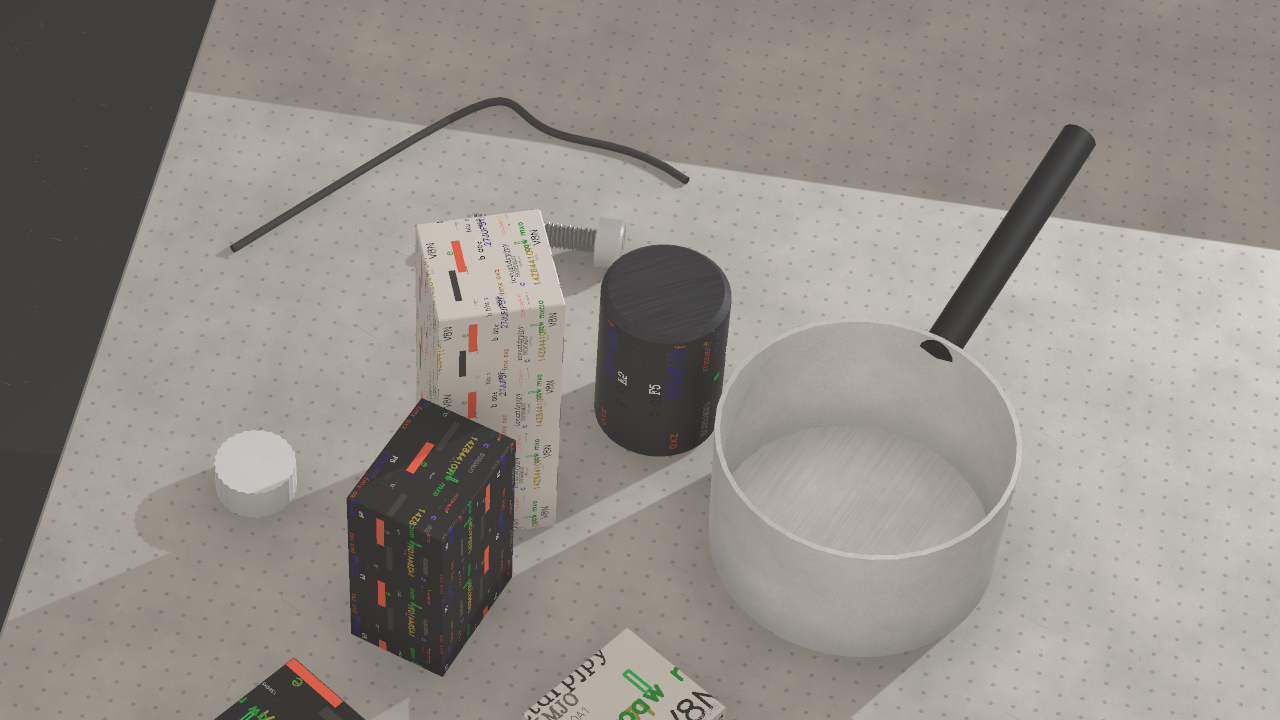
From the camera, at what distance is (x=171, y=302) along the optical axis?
201.4 cm

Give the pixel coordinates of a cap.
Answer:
(255,473)

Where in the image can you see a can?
[661,349]

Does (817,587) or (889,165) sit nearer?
(817,587)

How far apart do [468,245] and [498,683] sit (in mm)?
246

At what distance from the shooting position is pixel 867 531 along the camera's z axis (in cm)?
192.4

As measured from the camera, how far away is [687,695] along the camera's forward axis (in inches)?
71.66

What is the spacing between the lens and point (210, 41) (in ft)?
7.071

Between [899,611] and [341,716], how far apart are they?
35.4 centimetres

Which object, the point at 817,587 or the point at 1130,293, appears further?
the point at 1130,293

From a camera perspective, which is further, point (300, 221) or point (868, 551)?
point (300, 221)

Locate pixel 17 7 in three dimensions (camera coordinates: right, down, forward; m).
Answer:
(-0.636, -0.360, 3.439)

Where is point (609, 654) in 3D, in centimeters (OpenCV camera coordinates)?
(-1.7, 16.1, 183.5)

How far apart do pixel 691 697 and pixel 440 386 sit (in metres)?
0.216

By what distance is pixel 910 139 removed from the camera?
2129 mm

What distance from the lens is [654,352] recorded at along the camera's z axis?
1.880m

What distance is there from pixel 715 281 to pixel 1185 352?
1.035 ft

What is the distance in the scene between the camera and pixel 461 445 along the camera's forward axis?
1795 mm

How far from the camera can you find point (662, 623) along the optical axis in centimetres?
188.1
